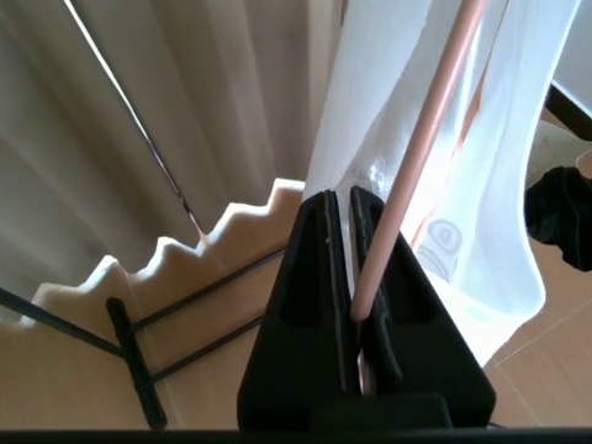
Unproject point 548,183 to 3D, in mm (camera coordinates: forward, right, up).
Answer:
(919, 597, 92)

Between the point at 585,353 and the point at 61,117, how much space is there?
53.67 inches

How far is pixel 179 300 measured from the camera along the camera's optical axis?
118.5 centimetres

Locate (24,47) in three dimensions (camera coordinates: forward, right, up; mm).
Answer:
(630, -419, 270)

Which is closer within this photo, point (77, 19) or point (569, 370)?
point (77, 19)

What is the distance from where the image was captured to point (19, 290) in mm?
1081

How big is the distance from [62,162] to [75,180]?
0.194 feet

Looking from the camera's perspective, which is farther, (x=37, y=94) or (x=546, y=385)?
(x=546, y=385)

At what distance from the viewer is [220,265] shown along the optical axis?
1.234 metres

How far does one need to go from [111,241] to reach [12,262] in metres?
0.218

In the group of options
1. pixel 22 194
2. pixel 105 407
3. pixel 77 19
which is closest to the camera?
pixel 77 19

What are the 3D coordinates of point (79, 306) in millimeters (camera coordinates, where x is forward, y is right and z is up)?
(1195, -633, -248)

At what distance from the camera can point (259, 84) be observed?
2.948 ft

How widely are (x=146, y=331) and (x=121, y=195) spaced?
1.339ft

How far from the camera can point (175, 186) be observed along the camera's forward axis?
1025 millimetres

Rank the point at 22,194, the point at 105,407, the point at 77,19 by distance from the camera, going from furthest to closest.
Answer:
the point at 105,407
the point at 22,194
the point at 77,19

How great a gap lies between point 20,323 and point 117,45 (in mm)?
927

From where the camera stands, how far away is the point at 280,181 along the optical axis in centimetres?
133.2

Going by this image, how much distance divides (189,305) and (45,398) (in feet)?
1.421

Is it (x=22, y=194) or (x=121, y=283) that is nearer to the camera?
(x=22, y=194)

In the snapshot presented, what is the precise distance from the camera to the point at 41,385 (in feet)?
3.590

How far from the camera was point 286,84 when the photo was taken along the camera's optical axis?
93.4 cm

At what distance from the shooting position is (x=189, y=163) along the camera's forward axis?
0.987 m
